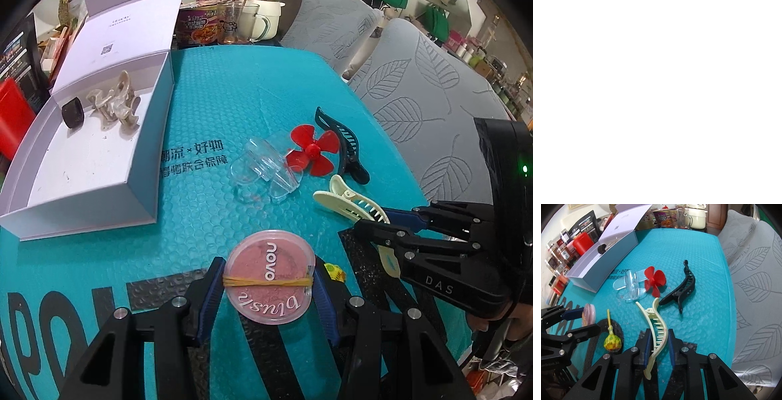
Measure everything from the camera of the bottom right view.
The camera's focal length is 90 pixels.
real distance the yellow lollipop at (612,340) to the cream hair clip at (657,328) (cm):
6.7
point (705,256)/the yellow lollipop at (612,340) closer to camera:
yellow lollipop at (612,340)
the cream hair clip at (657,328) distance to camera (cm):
12.2
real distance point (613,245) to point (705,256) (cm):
23.7
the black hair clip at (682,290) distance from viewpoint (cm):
13.5
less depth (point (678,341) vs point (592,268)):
point (678,341)
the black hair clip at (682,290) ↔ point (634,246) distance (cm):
24.7
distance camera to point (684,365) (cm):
6.6
